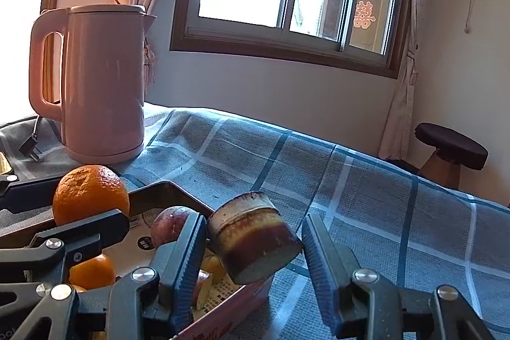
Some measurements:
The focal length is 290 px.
Which direction, right or left, gets the pink kettle over to the short brown cylinder?
(1) left (2) right
2
From this view, does the short brown cylinder appear wider than 70 millimeters?
(1) No (2) Yes
1
The orange at (90, 190) doesn't move. Which direction in the frame, up or down, does the pink kettle have to travel to reach it?
(1) down (2) up
1
If the robot picked up the pink kettle and carried it to the short brown cylinder, would that object end up farther from the camera or closer to it than where it started?
(1) farther (2) closer
2
